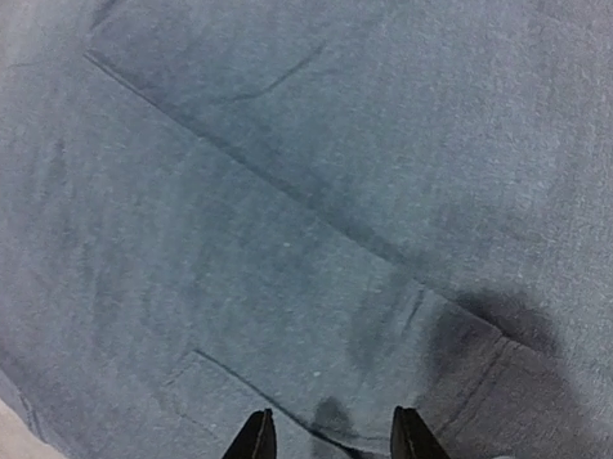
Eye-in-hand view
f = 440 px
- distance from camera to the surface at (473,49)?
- Seen from the camera, the surface at (473,49) lies at a depth of 142 millimeters.
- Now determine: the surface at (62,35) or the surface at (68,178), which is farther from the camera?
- Of the two, the surface at (62,35) and the surface at (68,178), the farther is the surface at (62,35).
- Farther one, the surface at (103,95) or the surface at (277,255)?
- Of the surface at (103,95) and the surface at (277,255), the more remote from the camera is the surface at (103,95).
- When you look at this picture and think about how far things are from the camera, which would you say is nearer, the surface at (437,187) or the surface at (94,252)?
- For the surface at (437,187) versus the surface at (94,252), closer to the camera is the surface at (437,187).
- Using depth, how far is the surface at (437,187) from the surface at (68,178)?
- The straight-line distance between the surface at (437,187) and the surface at (68,178) is 156 millimeters.
